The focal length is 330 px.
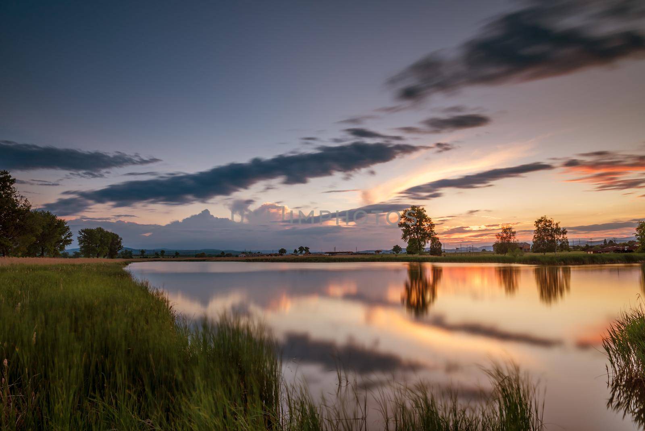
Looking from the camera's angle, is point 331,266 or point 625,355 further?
point 331,266

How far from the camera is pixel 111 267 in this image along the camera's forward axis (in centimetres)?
4262

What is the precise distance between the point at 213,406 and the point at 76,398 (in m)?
1.83

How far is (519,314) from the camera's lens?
17.3 m

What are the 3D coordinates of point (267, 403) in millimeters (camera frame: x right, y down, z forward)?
(-933, 3166, 5531)

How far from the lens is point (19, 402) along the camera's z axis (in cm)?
405

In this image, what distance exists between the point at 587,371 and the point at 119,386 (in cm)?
1105

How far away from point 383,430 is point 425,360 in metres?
5.10

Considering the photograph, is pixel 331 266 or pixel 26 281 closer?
pixel 26 281

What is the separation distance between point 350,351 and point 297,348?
1736 millimetres

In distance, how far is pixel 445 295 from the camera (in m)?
24.0

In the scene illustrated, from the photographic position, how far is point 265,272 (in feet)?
166

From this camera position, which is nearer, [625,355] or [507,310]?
[625,355]

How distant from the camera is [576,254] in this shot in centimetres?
6919

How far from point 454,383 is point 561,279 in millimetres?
33393

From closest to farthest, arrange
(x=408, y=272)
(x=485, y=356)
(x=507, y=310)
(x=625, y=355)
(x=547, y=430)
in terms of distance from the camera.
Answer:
(x=547, y=430), (x=625, y=355), (x=485, y=356), (x=507, y=310), (x=408, y=272)

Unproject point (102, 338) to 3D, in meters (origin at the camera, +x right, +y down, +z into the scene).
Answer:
(-4.03, 2.25, 6.01)

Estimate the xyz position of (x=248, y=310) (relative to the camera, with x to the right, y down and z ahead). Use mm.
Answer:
(-3943, 5061, 17516)

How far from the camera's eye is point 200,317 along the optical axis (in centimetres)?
1538

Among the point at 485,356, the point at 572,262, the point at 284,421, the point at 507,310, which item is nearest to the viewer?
the point at 284,421

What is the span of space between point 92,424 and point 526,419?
531 cm

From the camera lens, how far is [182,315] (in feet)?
49.8

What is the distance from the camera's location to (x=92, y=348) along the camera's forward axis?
552cm
